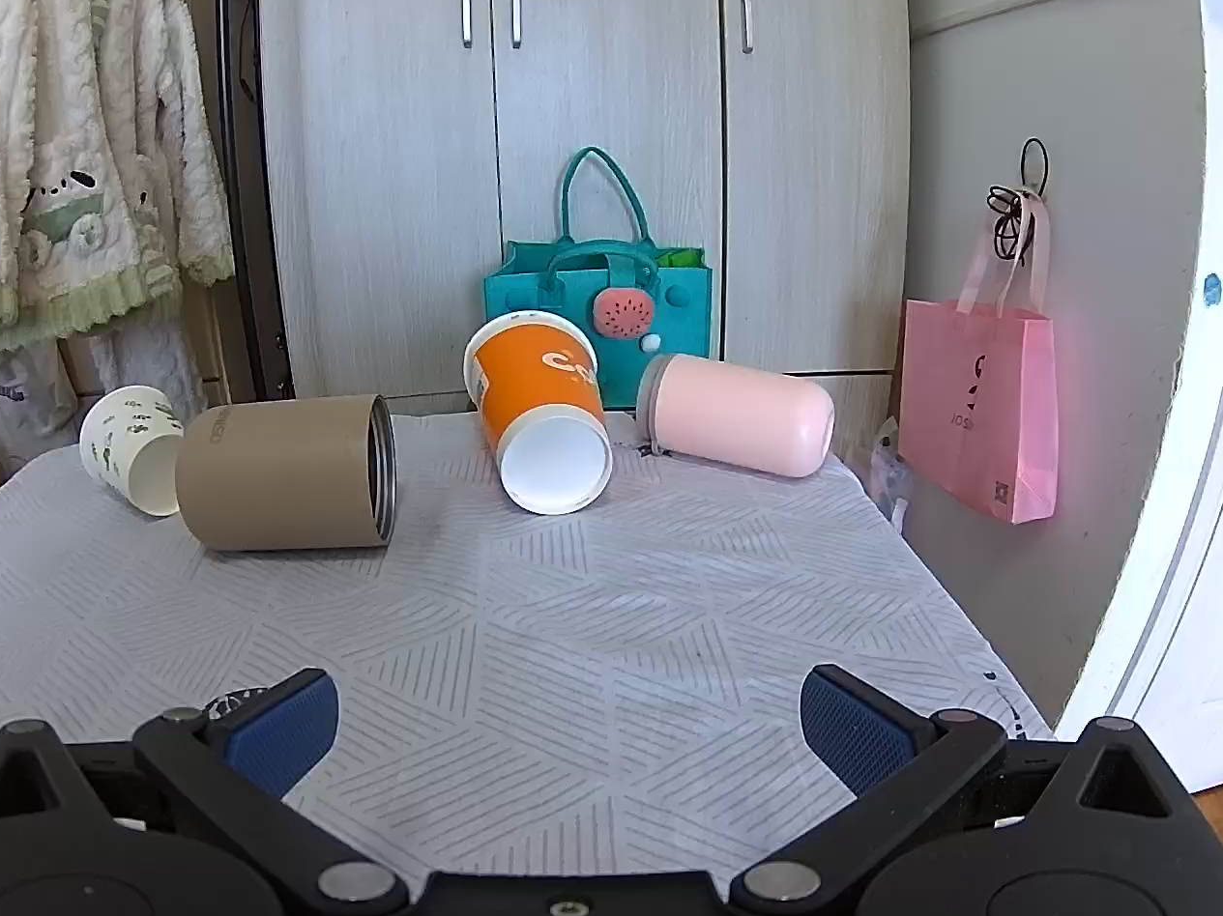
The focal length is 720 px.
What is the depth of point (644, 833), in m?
0.196
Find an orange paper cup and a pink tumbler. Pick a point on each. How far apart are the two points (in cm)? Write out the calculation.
Orange paper cup: at (541, 413), depth ≈ 35.0 cm
Pink tumbler: at (738, 415), depth ≈ 40.1 cm
Difference across the image ≈ 11.1 cm
Depth difference = 40.1 - 35.0 = 5.1 cm
Total distance = sqrt(difference across the image^2 + depth difference^2) = sqrt(11.1^2 + 5.1^2) = 12.2 cm
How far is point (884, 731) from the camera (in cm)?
9.2
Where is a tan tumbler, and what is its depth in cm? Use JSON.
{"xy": [288, 475], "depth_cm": 30.4}
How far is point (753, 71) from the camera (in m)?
0.923
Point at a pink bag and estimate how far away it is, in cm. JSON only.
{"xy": [979, 408], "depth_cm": 82.2}
